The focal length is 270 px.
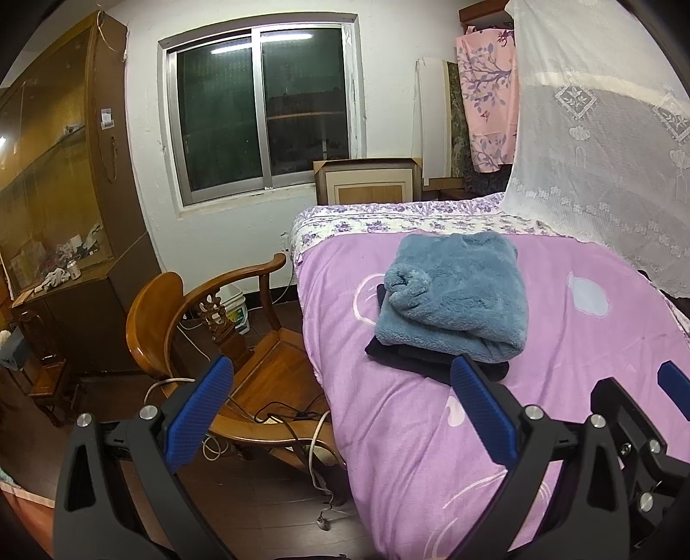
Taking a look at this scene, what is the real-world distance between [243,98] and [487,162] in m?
1.540

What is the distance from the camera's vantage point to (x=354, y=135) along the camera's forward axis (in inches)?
58.63

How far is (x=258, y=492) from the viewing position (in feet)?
2.416

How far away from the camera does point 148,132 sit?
108.9cm

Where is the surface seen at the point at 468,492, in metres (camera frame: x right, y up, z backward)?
(0.146, -0.244, -0.212)

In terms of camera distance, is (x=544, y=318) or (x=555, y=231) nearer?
(x=544, y=318)

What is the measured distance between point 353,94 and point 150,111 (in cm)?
126.9

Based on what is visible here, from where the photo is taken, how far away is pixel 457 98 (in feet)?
4.168

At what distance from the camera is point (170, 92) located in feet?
3.493

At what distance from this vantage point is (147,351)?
37.6cm

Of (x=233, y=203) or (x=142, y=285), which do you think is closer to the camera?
(x=142, y=285)

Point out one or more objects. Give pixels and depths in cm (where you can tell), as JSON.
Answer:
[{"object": "tall wooden glass cabinet", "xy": [56, 206]}, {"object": "folded blue fleece garment", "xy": [456, 293], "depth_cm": 28.7}, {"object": "wooden armchair", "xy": [231, 343], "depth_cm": 78.8}, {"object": "window", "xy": [263, 112]}, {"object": "folded dark garment", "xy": [413, 357], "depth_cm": 31.9}, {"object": "framed board", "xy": [367, 181], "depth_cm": 154.4}]

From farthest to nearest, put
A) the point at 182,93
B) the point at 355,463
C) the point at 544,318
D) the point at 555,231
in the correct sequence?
the point at 182,93 > the point at 555,231 > the point at 544,318 > the point at 355,463

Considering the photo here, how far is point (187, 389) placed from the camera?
8.4cm

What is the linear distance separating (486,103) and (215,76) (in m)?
1.657

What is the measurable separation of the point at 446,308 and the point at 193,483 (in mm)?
1174

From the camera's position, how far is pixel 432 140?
4.863 ft

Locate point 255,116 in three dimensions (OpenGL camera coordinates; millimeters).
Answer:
(-552, 1051, -1362)
